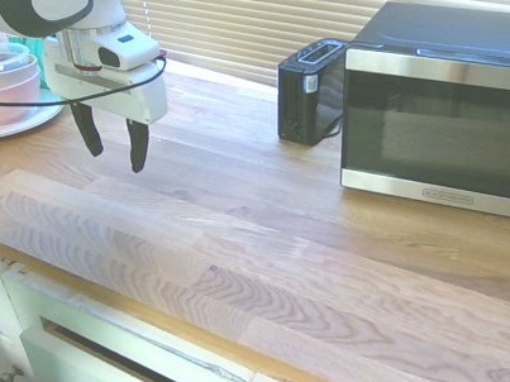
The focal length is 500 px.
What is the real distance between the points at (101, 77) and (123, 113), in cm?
5.3
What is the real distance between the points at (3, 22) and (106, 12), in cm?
12.3
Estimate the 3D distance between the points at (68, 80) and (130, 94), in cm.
11.4
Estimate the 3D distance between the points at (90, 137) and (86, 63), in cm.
15.4
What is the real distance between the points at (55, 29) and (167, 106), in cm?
16.8
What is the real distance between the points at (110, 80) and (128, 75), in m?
0.051
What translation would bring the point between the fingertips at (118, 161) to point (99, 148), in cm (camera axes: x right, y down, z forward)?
-3.4, -1.9, 1.3
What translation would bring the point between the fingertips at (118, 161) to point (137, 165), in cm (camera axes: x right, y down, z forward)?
4.0, 0.5, -3.2
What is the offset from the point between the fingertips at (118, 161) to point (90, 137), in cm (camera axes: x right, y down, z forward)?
-3.8, -3.6, -0.9
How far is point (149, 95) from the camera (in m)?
0.636
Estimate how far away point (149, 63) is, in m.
0.646
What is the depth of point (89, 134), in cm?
74.1
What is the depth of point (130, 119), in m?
0.679
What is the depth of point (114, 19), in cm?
62.2
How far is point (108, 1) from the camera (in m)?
0.609
